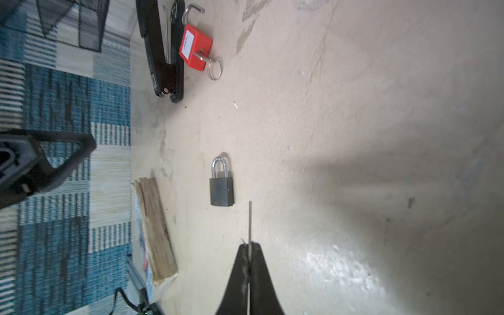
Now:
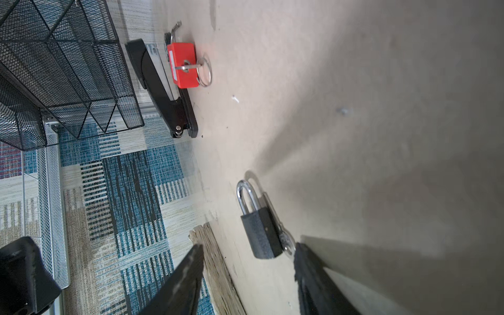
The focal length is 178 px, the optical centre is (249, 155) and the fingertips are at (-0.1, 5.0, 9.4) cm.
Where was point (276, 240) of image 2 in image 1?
[231, 198]
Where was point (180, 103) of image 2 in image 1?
[173, 69]
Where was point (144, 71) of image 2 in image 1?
[149, 23]
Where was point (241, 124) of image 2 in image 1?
[232, 122]
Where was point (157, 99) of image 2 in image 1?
[155, 56]
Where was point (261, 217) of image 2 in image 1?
[227, 182]
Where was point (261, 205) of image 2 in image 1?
[229, 175]
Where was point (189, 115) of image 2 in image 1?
[178, 83]
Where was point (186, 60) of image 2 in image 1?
[202, 49]
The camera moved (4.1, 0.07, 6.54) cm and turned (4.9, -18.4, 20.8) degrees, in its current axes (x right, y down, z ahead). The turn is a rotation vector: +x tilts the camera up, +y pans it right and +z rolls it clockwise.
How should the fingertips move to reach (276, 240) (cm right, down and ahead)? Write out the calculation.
Same point in image 1: (231, 198)
Lens distortion: small
With the camera's turn undone = (231, 198) rotated by (-4.9, 18.4, -20.8) degrees = (309, 209)
Disparity in x = 309 − 276 = 33 px
Pixels from centre = 309 − 249 = 60 px
Depth = (focal length × move right − pixels from centre × move ahead) ÷ disparity = (178 × 4.1 − 60 × 6.54) ÷ 33 = (729.8 − 392.4) ÷ 33 = 337.4 ÷ 33 = 10.2 cm
Right of the camera ≈ 1.6 cm
Down from the camera ≈ 4.6 cm
Offset = (right, down, depth) − fingertips = (1.6, 4.6, 10.2) − (-0.1, 5.0, 9.4) = (1.7, -0.4, 0.8) cm
Is that point where the fingertips would close? maybe
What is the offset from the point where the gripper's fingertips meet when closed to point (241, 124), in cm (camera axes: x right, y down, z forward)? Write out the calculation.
Same point in image 1: (232, 122)
Lens distortion: small
With the camera's turn undone = (232, 122) rotated by (-4.9, 18.4, -20.8) degrees = (280, 135)
Disparity in x = 280 − 241 = 39 px
Pixels from centre = 280 − 249 = 31 px
Depth = (focal length × move right − pixels from centre × move ahead) ÷ disparity = (178 × 4.1 − 31 × 6.54) ÷ 39 = (729.8 − 202.74) ÷ 39 = 527.06 ÷ 39 = 13.5 cm
Right of the camera ≈ -0.6 cm
Down from the camera ≈ -2.2 cm
Offset = (right, down, depth) − fingertips = (-0.6, -2.2, 13.5) − (-0.1, 5.0, 9.4) = (-0.5, -7.2, 4.1) cm
Is that point where the fingertips would close? no
